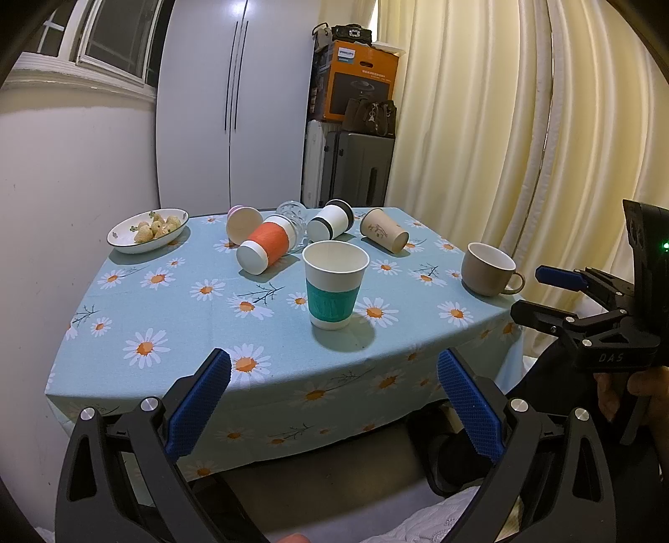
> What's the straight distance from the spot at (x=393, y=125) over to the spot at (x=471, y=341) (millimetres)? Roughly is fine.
1320
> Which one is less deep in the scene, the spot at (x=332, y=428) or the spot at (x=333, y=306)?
spot at (x=333, y=306)
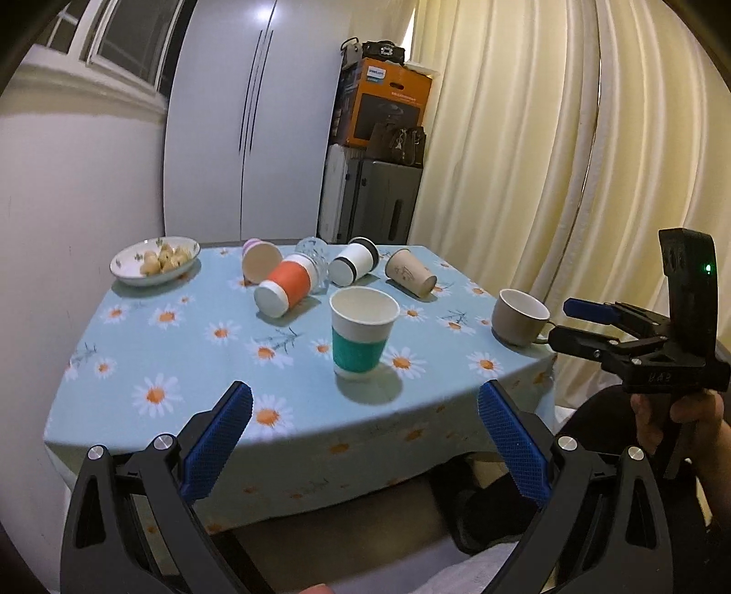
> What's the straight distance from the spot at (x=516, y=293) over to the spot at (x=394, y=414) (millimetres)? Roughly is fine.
336
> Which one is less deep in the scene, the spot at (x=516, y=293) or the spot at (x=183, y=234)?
spot at (x=516, y=293)
